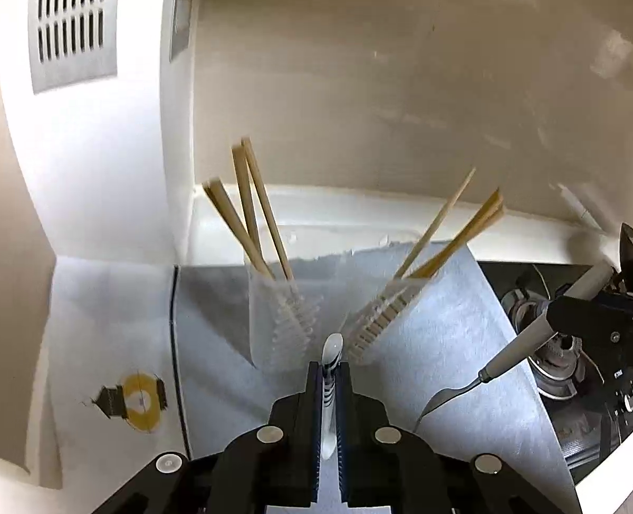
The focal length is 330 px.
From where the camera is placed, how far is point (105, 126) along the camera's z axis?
0.192m

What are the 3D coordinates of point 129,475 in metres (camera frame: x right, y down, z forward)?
(-0.167, 0.184, 0.201)

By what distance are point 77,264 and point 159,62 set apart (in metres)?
0.215

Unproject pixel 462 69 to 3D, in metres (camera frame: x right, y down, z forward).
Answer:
(0.183, -0.247, 0.339)

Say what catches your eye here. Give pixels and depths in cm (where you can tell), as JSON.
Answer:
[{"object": "grey mat", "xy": [461, 327], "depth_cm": 36.5}, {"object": "black-and-white striped handle", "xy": [329, 385]}]

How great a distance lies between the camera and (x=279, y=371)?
1.033 ft

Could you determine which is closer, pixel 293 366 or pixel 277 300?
pixel 277 300

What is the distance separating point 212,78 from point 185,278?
22.2cm

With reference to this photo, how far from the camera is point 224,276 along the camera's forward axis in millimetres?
358

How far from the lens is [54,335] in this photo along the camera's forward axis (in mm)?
232

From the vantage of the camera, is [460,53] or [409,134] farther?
[409,134]

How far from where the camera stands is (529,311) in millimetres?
410

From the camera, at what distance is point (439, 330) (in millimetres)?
364

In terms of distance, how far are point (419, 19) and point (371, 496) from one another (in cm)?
41.2

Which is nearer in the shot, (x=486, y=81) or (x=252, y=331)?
(x=252, y=331)

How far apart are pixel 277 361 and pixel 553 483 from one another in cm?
35.6

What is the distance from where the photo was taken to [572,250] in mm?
611

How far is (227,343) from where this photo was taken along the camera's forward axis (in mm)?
324
